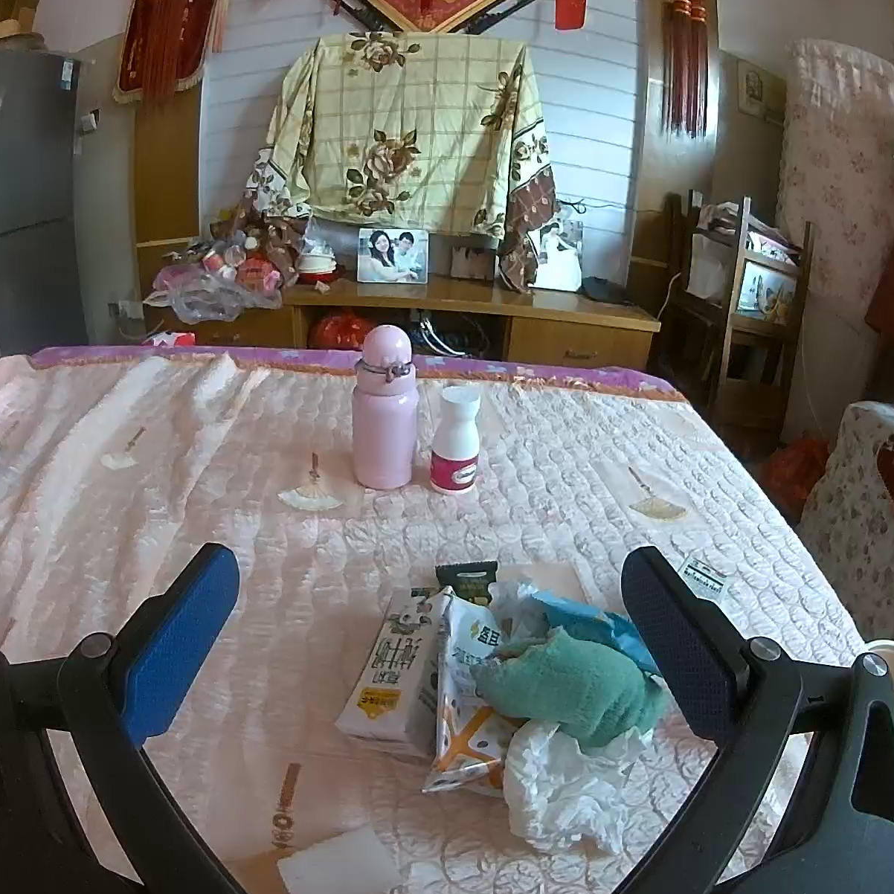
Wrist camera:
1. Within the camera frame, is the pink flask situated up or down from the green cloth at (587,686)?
up
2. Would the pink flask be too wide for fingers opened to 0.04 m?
yep
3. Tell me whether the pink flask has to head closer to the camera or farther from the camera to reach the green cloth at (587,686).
closer
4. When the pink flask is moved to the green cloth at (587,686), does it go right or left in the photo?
right
